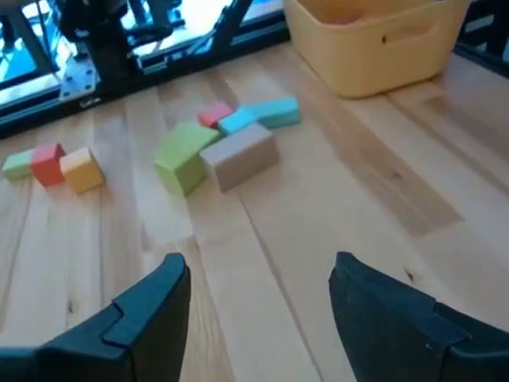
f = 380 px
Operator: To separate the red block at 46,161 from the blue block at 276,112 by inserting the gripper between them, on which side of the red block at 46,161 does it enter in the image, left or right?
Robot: Right.
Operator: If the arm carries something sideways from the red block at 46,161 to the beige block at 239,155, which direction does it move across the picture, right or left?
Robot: Right.
